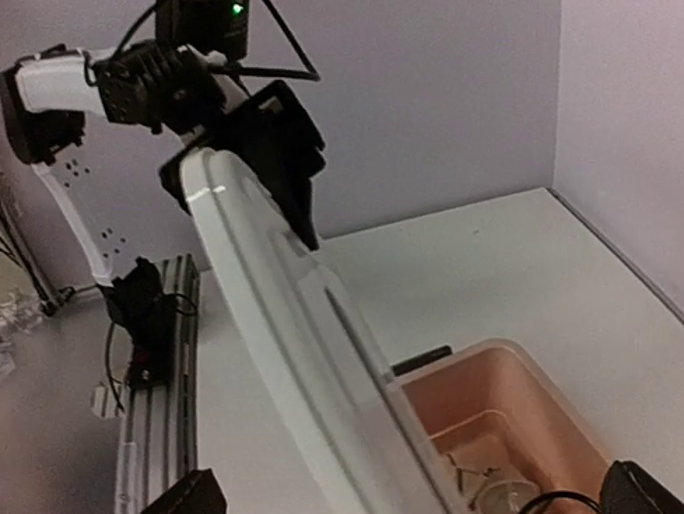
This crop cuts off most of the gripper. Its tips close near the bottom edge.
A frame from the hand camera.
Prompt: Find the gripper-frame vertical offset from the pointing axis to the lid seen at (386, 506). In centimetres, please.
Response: 6.1 down

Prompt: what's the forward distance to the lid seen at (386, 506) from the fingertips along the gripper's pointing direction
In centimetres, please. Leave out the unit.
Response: 3.9

